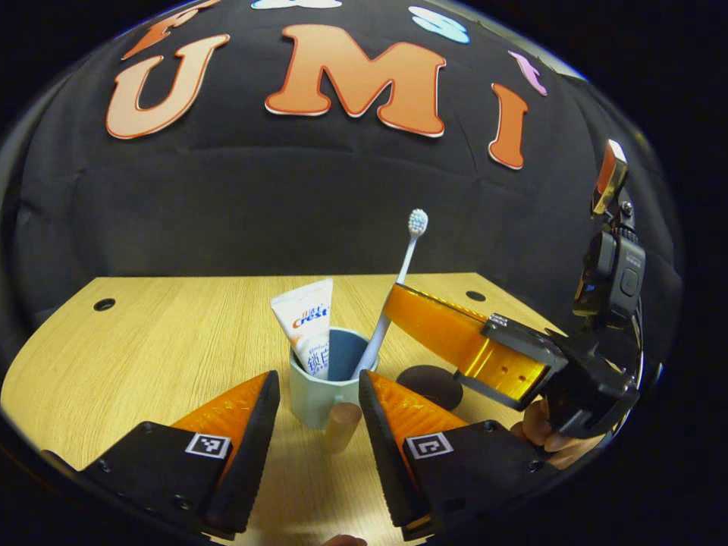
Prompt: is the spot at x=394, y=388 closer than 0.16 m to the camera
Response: yes

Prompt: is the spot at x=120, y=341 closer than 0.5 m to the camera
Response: yes

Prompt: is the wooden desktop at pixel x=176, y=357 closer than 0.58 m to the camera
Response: yes

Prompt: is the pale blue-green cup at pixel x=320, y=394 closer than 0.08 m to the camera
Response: no

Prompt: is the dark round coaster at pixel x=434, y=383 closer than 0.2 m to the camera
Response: no

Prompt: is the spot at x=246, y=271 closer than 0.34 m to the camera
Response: no

